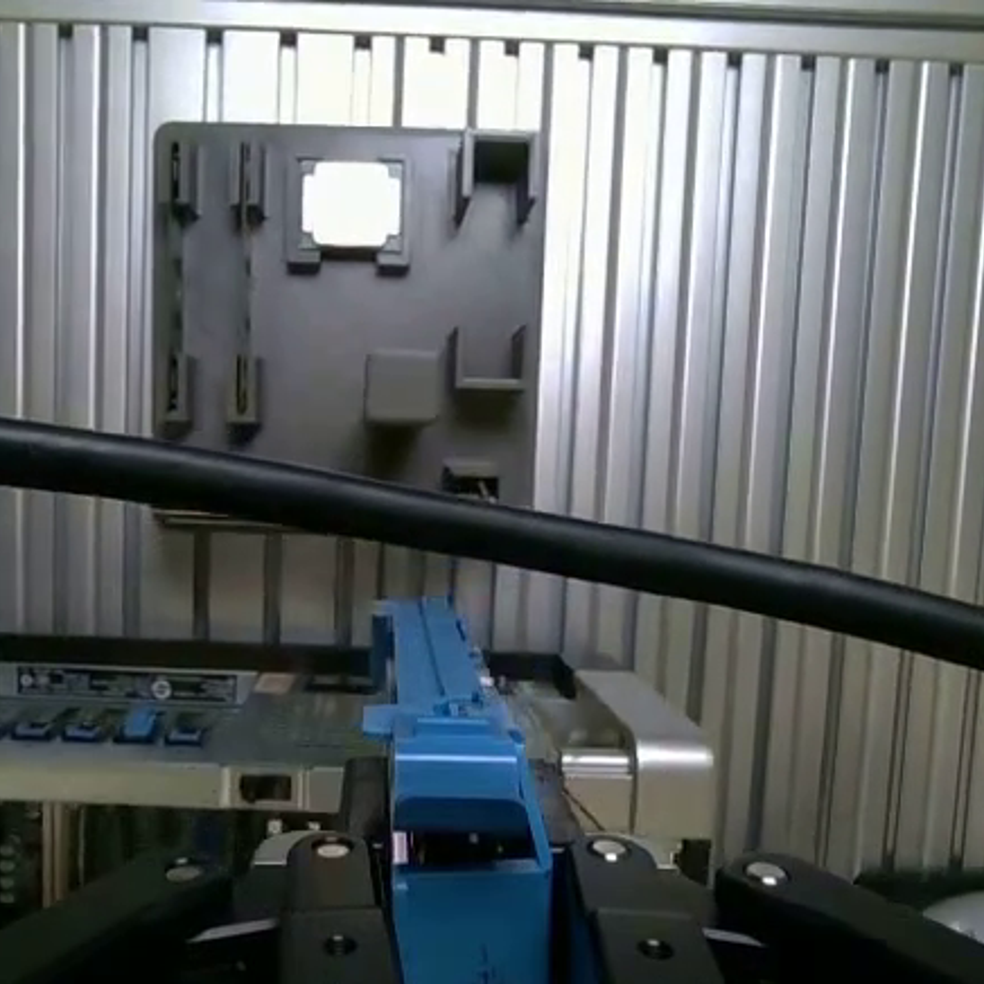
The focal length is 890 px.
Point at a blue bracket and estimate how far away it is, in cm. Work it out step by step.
Location: (475, 924)
Edge pixels: (391, 821), (539, 799)
Span in the image = √((539 − 391)² + (821 − 799)²) = 150 px
Actual span ≈ 2.0 cm
Distance from the camera = focal length × actual span ÷ span in the image = 890 × 2.0 ÷ 150 = 11.9 cm
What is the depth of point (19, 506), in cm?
48.9
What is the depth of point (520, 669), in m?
0.48
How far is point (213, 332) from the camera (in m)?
0.47
